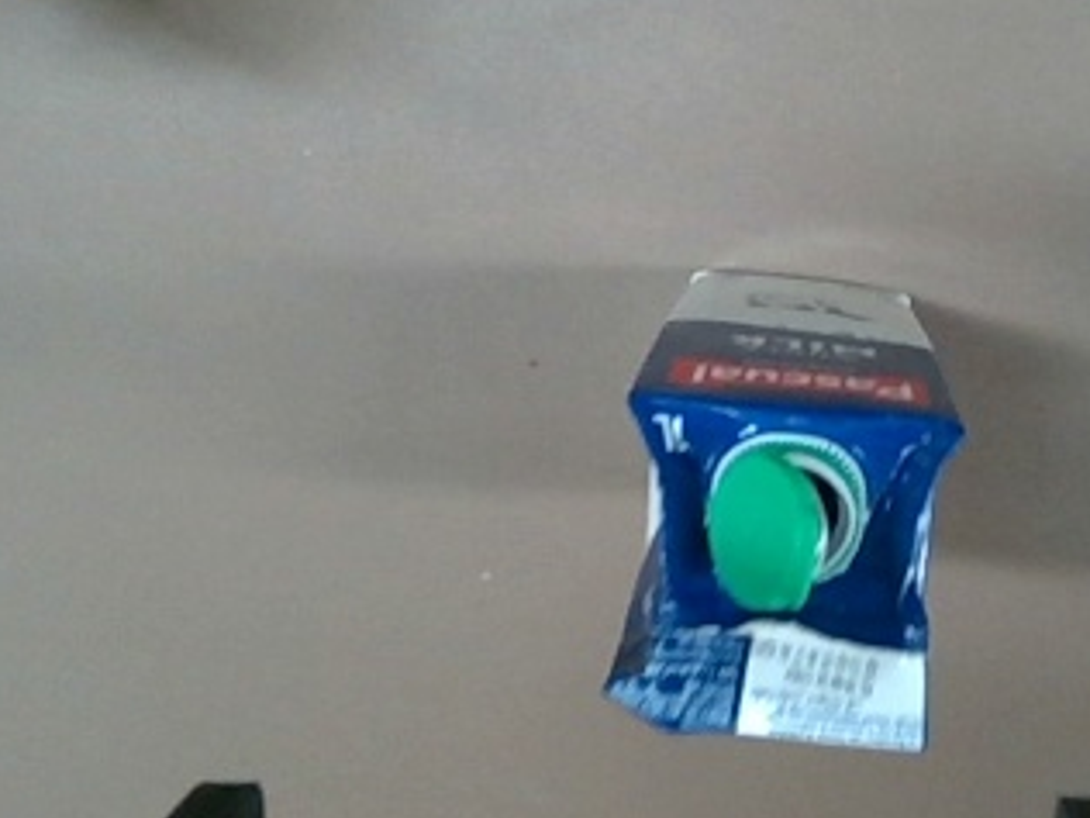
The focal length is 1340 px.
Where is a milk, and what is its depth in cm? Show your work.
Position in the image: (788, 536)
Edge pixels: (654, 498), (929, 520)
Size in the image = √((929 - 654)² + (520 - 498)²) = 276 px
Physical size ≈ 5.9 cm
Distance = focal length · physical size / size in the image = 1340 · 5.9 / 276 = 28.6 cm
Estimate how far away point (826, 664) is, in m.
0.279
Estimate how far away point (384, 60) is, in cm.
45.6
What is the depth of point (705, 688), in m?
0.281
